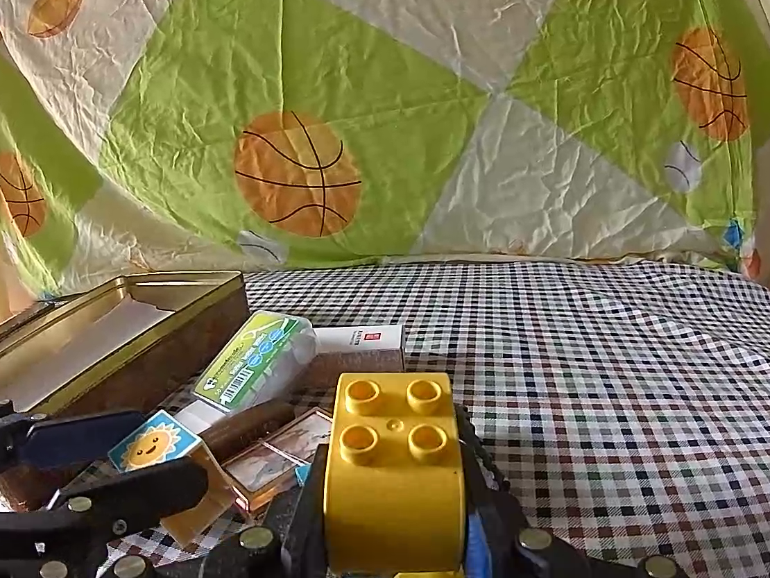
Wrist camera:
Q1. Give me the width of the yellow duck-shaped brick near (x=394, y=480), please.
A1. 3.1 cm.

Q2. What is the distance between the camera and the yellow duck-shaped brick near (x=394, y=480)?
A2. 9.0 cm.

